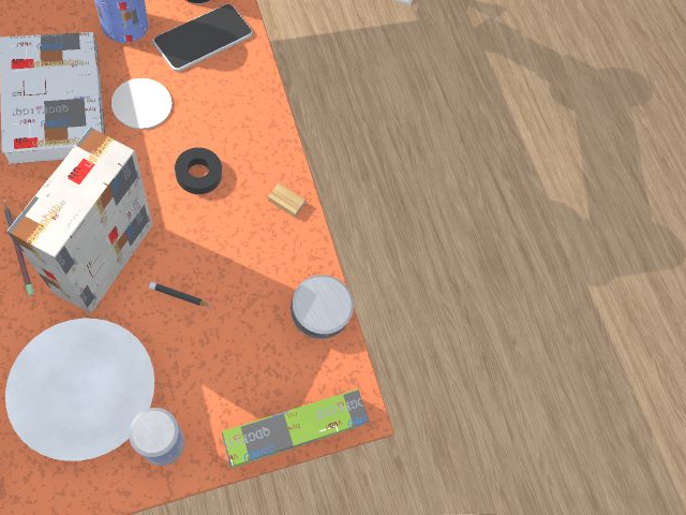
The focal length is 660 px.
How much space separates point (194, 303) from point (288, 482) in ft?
2.85

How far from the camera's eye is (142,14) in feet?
3.34

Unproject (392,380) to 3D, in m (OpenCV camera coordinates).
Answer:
(0.131, 0.325, 1.762)

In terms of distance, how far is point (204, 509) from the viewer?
157.2cm

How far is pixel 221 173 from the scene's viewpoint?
976 millimetres

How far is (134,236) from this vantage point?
35.39 inches

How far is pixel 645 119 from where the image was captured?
2229 millimetres

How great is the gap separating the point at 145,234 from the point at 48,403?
0.846ft

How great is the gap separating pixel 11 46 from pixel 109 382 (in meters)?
0.53

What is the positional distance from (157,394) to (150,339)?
0.244 feet

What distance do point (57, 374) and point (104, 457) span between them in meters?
0.12

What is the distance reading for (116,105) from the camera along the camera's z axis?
1005 millimetres

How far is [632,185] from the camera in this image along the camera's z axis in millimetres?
2123

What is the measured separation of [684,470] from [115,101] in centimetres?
170.2

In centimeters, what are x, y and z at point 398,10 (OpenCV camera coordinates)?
(18.4, -82.5, 222.6)

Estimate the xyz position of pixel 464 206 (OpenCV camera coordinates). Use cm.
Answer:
(36.2, -15.2, 199.2)

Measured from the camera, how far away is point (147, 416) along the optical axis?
0.73m

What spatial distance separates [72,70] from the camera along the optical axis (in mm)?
982
